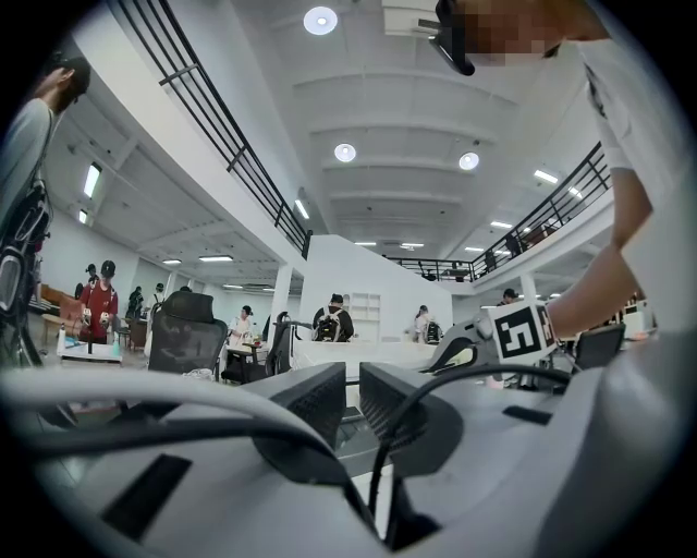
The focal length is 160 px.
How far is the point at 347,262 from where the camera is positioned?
4383mm

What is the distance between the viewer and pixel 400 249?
346.13 inches

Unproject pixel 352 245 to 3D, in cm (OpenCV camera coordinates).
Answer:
(5.1, -93.6, 453.9)

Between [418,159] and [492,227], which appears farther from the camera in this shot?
[492,227]

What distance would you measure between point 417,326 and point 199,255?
6062mm

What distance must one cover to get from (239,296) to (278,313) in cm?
418.5

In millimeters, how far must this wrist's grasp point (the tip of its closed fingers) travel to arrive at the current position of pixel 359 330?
3874

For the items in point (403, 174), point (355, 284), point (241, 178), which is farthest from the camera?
point (403, 174)

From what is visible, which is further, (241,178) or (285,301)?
(285,301)

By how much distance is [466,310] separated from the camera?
5.728m

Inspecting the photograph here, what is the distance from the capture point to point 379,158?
4.454 metres

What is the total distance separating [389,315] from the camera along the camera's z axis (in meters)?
3.855

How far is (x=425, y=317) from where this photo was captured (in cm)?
368.8

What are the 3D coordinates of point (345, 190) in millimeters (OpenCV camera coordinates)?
(-178, -3363, 5755)

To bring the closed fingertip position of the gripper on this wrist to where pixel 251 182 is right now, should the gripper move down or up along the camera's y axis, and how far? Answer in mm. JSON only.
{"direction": "up", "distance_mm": 1775}

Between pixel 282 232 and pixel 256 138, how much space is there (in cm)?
207.1

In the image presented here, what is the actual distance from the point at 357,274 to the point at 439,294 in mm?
2193

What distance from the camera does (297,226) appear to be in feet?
14.418

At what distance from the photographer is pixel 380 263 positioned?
430.2 cm

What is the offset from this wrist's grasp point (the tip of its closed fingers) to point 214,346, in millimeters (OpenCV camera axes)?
(-788, 330, 631)

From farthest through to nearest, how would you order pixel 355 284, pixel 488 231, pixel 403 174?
pixel 488 231, pixel 403 174, pixel 355 284

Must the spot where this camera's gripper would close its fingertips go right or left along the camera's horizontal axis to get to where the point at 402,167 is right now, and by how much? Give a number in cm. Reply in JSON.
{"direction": "right", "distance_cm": 166.9}

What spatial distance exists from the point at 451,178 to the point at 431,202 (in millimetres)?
1200

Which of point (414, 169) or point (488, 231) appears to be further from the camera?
point (488, 231)

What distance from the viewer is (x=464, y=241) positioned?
6742 millimetres

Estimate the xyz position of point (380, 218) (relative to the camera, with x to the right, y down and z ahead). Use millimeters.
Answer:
(1319, -2657, 6882)

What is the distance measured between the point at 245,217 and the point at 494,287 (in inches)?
254.16
